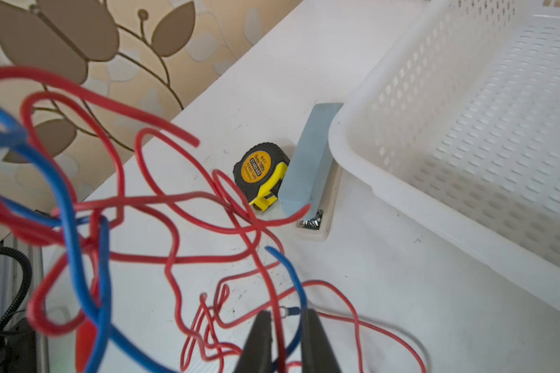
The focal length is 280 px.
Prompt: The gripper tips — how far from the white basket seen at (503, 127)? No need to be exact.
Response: 30 cm

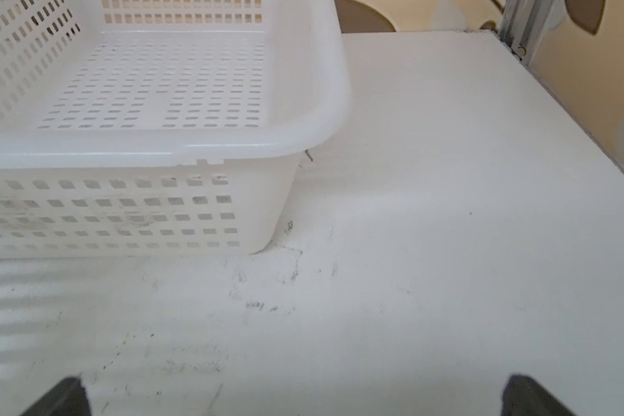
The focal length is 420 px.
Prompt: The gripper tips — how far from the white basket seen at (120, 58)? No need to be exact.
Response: 38 cm

